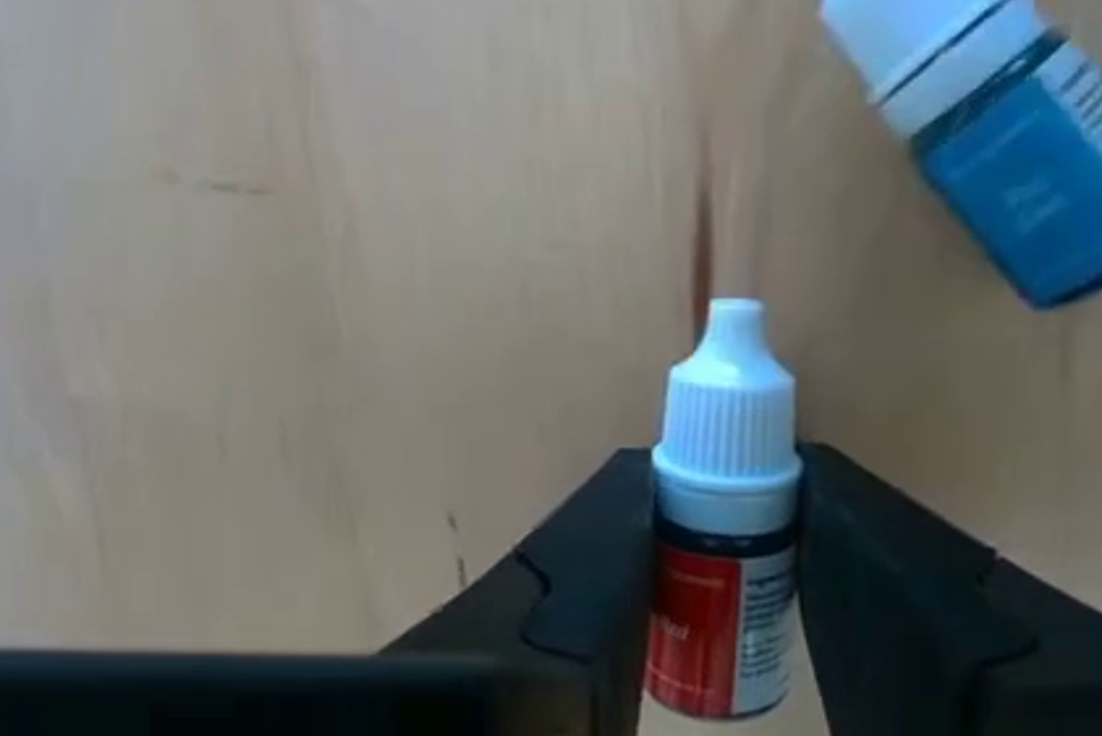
Operator: Counting items across the picture from one side, which side, right or left, should you count from for the tiny bottle at (1043, 163) to be counted before the white cap at (723, 459)?
Robot: Right.
Operator: Laying a cloth over one half of the frame, right or left, which half leaves the tiny bottle at (1043, 163) covered?
Robot: Right.
